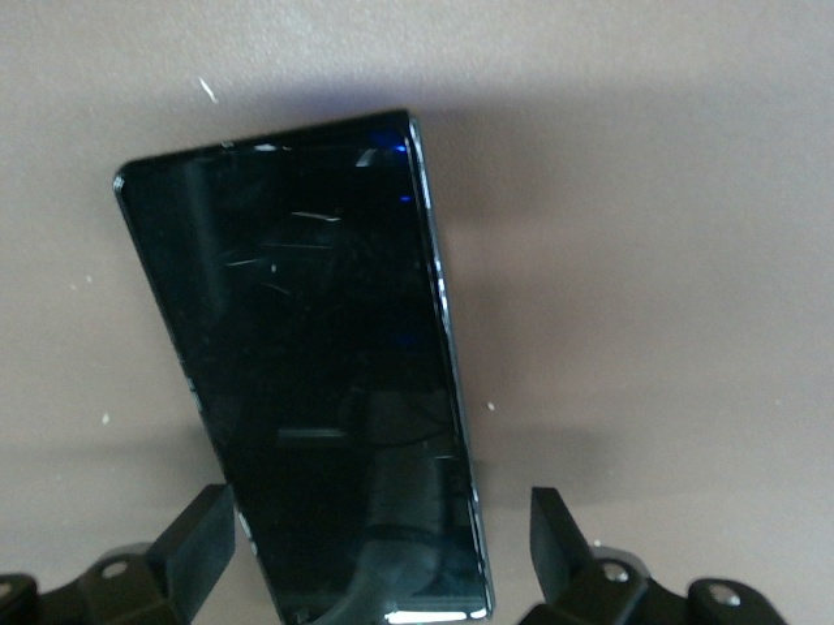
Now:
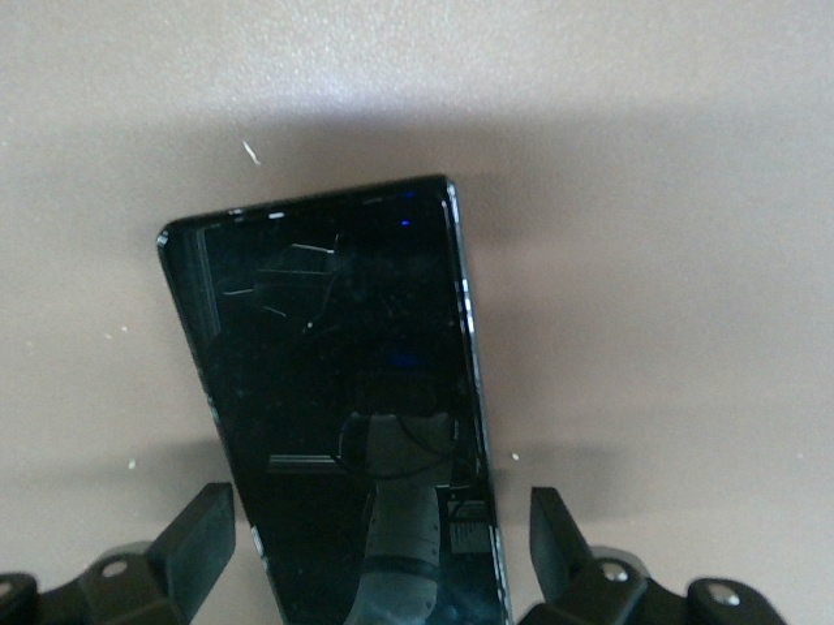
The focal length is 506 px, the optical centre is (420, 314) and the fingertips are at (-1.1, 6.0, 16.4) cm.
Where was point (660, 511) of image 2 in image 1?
[655, 495]
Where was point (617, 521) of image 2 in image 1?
[612, 507]
